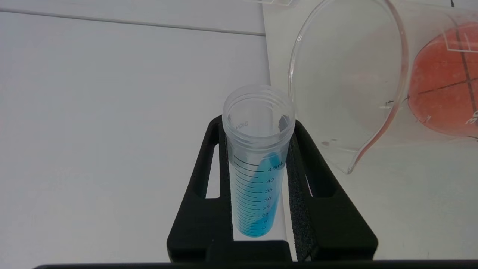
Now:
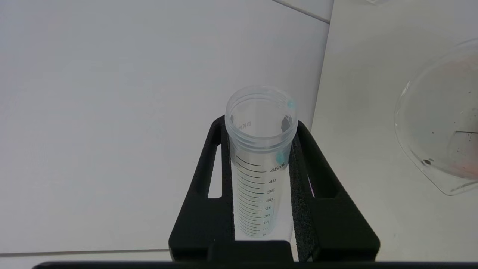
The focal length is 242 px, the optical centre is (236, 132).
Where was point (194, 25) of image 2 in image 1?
[130, 73]
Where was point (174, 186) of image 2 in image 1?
[144, 235]
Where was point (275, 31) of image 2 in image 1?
[213, 57]
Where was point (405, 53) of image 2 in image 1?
[332, 42]
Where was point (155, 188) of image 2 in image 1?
[125, 242]
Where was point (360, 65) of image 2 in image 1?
[302, 65]
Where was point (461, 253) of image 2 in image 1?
[436, 233]
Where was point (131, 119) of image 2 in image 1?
[85, 176]
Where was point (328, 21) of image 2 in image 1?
[263, 34]
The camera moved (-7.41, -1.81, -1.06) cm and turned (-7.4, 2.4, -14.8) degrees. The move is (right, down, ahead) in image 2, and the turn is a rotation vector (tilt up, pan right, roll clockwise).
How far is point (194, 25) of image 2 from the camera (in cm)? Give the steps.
Same point in image 1: (130, 73)
Lens distortion: small
With the camera's turn undone = (130, 73) rotated by (7.4, -2.4, 14.8) degrees = (136, 9)
Shift in x = 136 − 194 = -58 px
Pixels from centre = 136 − 236 = -100 px
Depth = (focal length × move right − pixels from centre × move ahead) ÷ shift = (242 × (-7.41) − (-100) × (-1.06)) ÷ (-58) = (-1793.22 − 106) ÷ (-58) = -1899.22 ÷ (-58) = 32.7 cm
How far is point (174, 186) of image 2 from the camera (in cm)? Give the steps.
Same point in image 1: (144, 235)
Lens distortion: small
With the camera's turn undone = (144, 235) rotated by (7.4, -2.4, 14.8) degrees = (117, 175)
Shift in x = 117 − 174 = -57 px
Pixels from centre = 117 − 236 = -119 px
Depth = (focal length × move right − pixels from centre × move ahead) ÷ shift = (242 × (-7.41) − (-119) × (-1.06)) ÷ (-57) = (-1793.22 − 126.14) ÷ (-57) = -1919.36 ÷ (-57) = 33.7 cm
